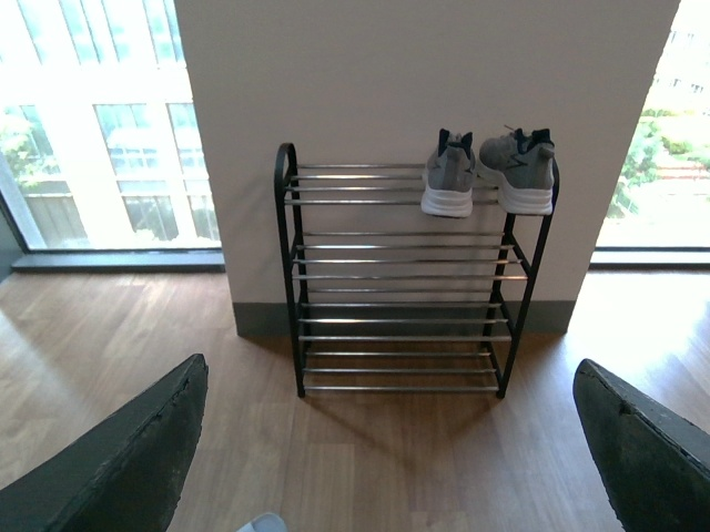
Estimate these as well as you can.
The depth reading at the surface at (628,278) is 141.0 cm.
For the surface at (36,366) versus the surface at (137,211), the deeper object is the surface at (137,211).
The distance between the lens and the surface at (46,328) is 121.7 cm.
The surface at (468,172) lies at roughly 72.4 cm from the camera.
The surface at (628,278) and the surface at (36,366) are 172.2 cm apart.
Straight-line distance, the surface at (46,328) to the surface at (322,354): 79.1 cm.
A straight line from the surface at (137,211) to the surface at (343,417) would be 96.4 cm long.
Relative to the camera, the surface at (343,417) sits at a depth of 96.3 cm.
